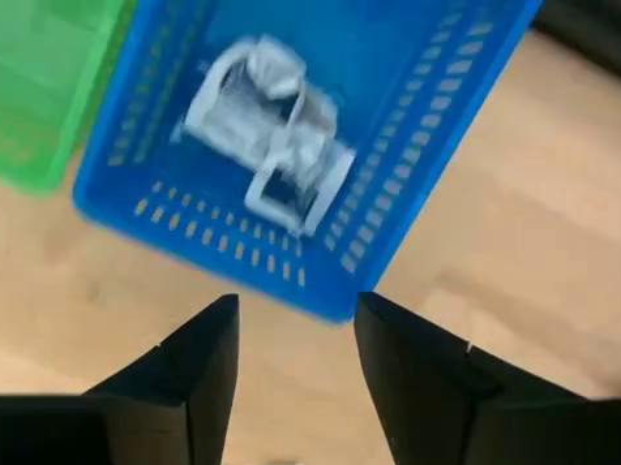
gripper lateral delta to the blue bin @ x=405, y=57: right 55 millimeters
the blue bin vertical displacement from fingertip boresight, wrist camera: up 65 millimeters
distance camera to the blue bin: 183 millimeters
